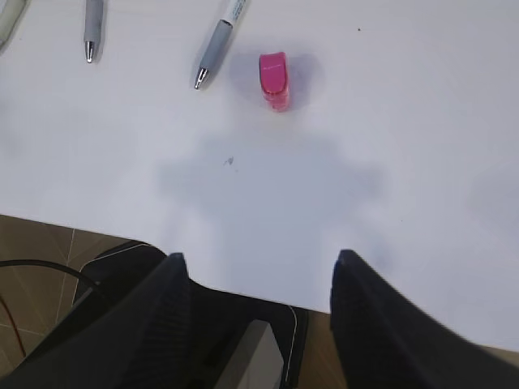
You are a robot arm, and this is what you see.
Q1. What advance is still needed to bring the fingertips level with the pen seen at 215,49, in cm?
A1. 22.2 centimeters.

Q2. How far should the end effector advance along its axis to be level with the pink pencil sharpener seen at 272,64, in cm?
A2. 18.4 centimeters.

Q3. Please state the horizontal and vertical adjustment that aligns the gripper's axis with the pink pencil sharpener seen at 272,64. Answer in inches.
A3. Right: 0.6 inches, then up: 1.2 inches.

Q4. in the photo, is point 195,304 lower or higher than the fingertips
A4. Lower.

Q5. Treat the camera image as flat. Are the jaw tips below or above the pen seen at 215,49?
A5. Below.

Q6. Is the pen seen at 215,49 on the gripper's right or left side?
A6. Left.

